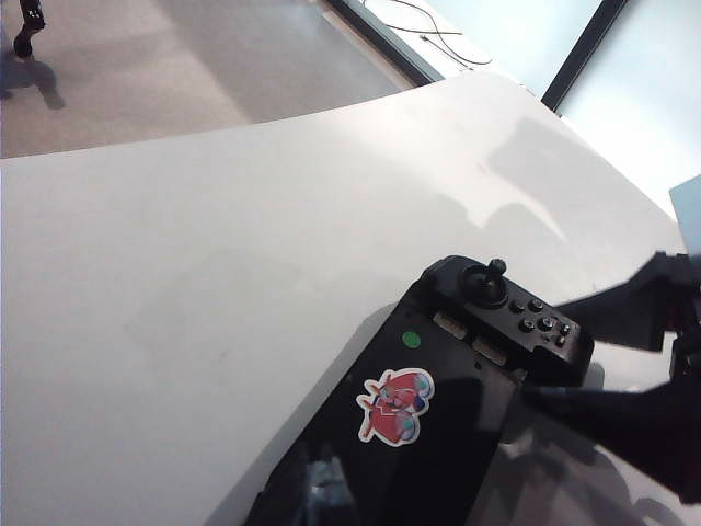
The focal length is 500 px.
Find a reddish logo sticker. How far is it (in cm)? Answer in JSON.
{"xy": [395, 402], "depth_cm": 24.7}
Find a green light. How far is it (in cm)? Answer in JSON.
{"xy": [412, 340], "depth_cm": 27.3}
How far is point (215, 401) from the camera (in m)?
0.252
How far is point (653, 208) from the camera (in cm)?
47.9
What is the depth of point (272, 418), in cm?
25.5
